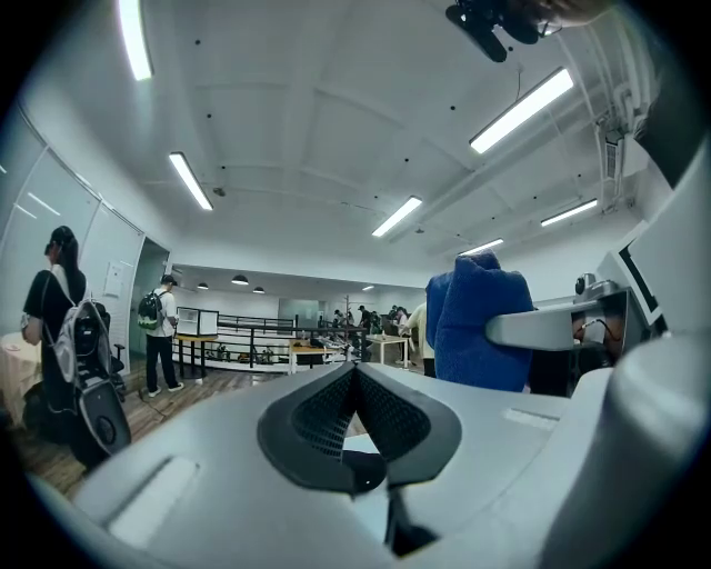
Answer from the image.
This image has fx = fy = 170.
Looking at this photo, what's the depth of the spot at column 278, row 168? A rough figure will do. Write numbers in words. two hundred thirty-seven centimetres
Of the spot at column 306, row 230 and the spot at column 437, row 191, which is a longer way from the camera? the spot at column 306, row 230
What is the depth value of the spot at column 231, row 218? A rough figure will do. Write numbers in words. three hundred twenty-one centimetres
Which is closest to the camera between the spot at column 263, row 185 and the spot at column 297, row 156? the spot at column 297, row 156
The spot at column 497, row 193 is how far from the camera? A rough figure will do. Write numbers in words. two hundred thirty-eight centimetres
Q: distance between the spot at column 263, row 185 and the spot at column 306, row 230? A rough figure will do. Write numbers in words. one hundred forty-two centimetres
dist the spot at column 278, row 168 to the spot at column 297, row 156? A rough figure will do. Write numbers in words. forty-four centimetres
